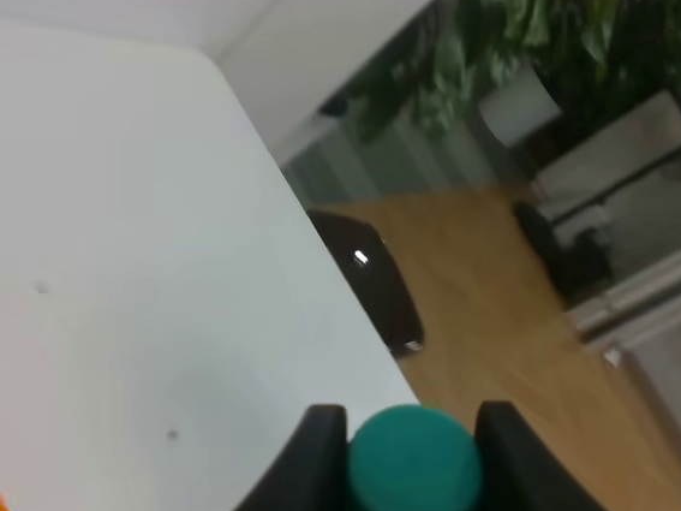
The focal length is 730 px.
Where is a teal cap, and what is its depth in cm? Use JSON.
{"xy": [414, 481], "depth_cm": 10.7}
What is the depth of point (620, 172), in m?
4.330
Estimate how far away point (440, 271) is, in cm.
275.2
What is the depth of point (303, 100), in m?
1.094
